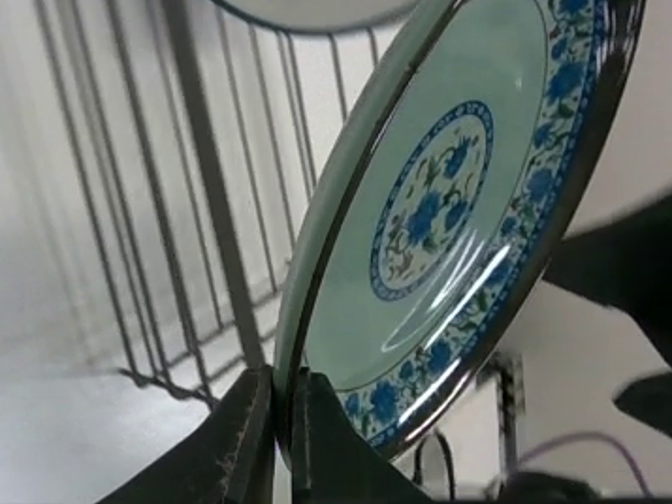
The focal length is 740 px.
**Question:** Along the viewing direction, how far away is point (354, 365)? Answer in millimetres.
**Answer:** Around 186 millimetres.

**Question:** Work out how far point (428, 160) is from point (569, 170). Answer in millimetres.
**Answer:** Just about 58 millimetres.

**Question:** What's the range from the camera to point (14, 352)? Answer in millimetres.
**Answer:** It's 317 millimetres away.

